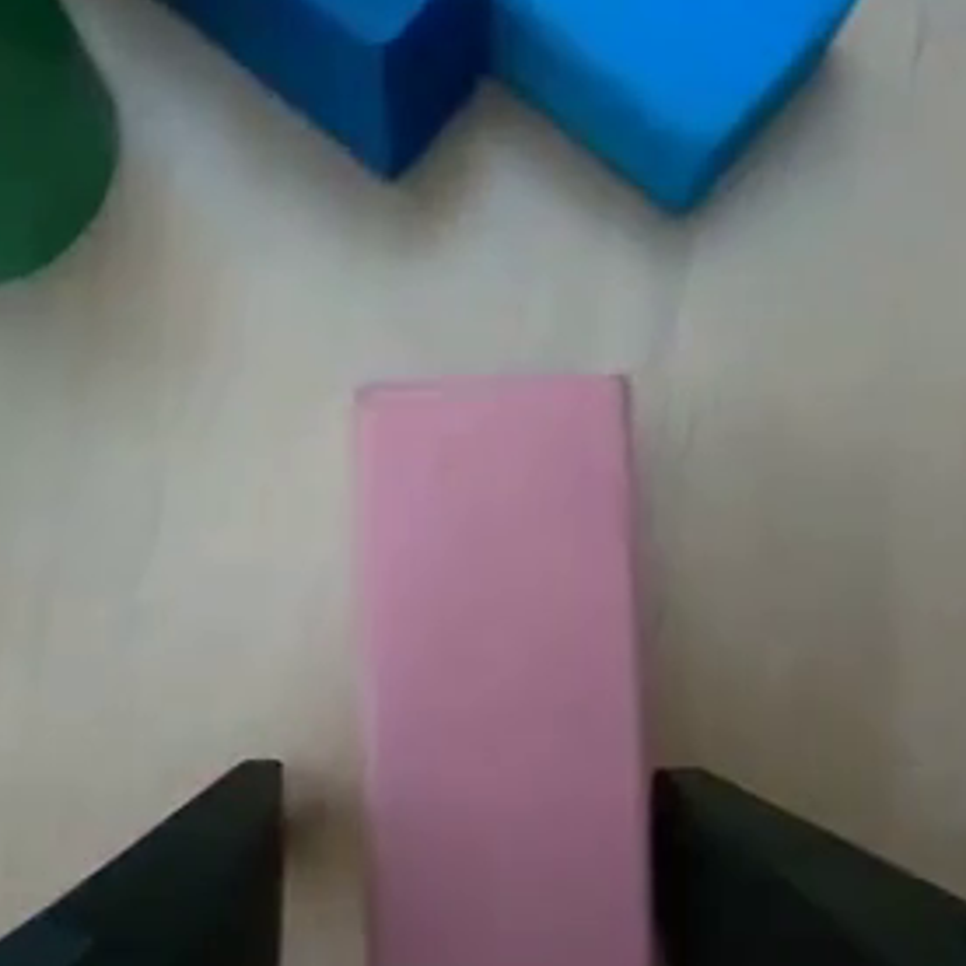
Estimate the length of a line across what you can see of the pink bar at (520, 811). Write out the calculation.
True span ≈ 2.3 cm
Edges: (369, 816), (646, 807)
Span in the image = √((646 − 369)² + (816 − 807)²) = 277 px
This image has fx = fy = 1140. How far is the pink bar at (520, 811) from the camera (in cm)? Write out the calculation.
Distance = focal length × true span ÷ span in the image = 1140 × 2.3 ÷ 277 = 9.5 cm
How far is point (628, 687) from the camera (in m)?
0.096
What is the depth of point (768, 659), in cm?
10.9
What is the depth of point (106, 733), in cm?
11.4
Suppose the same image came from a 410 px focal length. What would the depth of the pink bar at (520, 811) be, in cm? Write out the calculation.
Distance = focal length × true span ÷ span in the image = 410 × 2.3 ÷ 277 = 3.4 cm
